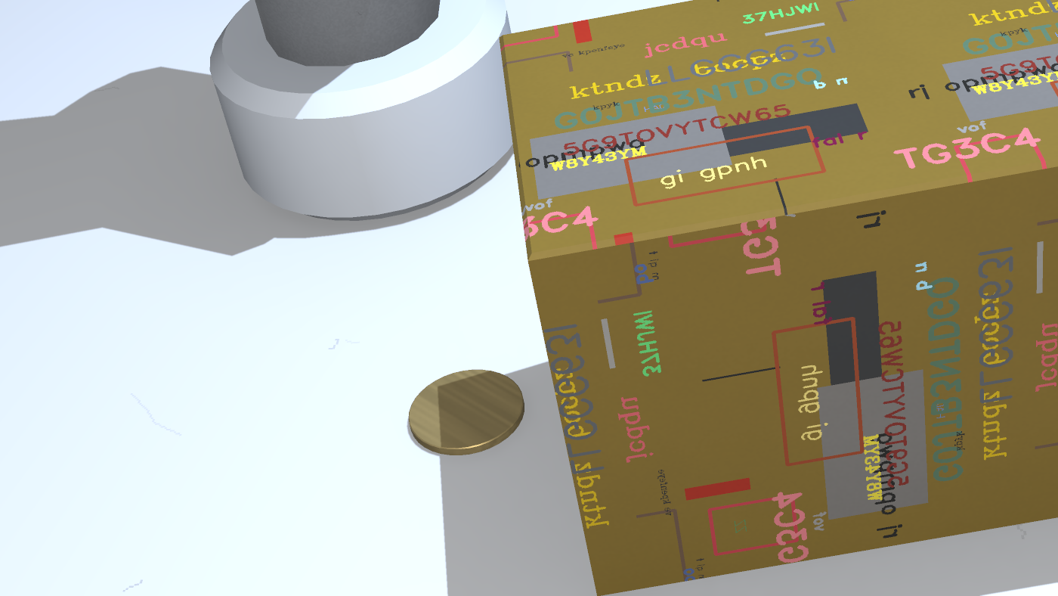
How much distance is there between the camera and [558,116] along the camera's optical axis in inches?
11.99

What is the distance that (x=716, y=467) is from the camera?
1.005 feet

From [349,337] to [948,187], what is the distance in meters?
0.157

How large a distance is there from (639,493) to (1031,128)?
0.285 ft

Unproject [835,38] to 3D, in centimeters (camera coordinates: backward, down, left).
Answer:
(-30.9, -4.3, -5.1)

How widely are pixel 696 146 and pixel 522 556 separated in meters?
0.087

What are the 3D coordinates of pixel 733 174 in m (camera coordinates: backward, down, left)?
(-0.284, -0.019, -0.031)

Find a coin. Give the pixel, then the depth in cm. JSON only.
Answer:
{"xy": [466, 412], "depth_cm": 36.4}

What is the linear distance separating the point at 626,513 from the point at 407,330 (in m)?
0.095

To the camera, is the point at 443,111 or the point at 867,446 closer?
the point at 867,446

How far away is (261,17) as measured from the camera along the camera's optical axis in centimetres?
42.0

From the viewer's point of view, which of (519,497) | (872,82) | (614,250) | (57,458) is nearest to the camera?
(614,250)

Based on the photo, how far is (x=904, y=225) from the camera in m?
0.278

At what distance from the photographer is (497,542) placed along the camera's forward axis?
13.32 inches

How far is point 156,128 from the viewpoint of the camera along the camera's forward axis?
47.1 centimetres

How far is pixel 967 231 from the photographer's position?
0.918ft

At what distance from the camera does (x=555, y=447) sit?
355mm

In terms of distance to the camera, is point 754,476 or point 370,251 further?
point 370,251
